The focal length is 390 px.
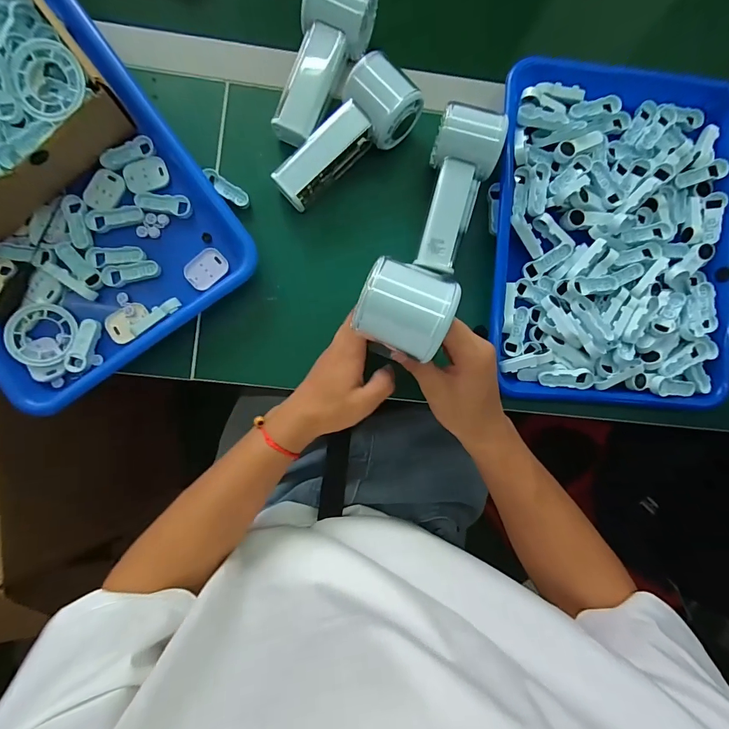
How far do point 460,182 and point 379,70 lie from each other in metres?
0.118

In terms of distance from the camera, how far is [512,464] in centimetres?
32.2

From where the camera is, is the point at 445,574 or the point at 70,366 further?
the point at 70,366

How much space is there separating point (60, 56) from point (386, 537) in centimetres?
48.0

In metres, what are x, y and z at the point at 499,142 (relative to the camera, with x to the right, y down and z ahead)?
(0.119, -0.197, 0.345)

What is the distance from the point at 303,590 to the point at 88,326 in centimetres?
30.0

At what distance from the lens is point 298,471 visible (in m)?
0.420

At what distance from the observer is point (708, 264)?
0.396 metres

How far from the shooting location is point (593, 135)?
0.382 metres

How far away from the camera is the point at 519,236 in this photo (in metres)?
0.381

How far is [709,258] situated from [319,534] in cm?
47.1

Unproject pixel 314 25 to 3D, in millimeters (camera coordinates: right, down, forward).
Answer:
(-46, -310, 358)

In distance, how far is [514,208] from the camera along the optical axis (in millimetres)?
393

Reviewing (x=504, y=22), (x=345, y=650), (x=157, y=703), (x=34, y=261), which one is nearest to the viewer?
(x=157, y=703)

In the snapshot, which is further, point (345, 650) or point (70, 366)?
point (70, 366)

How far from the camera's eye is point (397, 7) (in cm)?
102.7

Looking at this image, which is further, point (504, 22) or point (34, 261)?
point (504, 22)

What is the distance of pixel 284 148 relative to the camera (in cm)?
39.0

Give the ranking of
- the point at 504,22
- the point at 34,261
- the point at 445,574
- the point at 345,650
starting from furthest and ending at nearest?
1. the point at 504,22
2. the point at 34,261
3. the point at 445,574
4. the point at 345,650

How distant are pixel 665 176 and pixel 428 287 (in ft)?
1.066

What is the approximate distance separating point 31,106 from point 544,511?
1.719 feet

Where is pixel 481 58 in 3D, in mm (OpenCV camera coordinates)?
(334, -869, 1107)

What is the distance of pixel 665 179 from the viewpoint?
1.265 ft
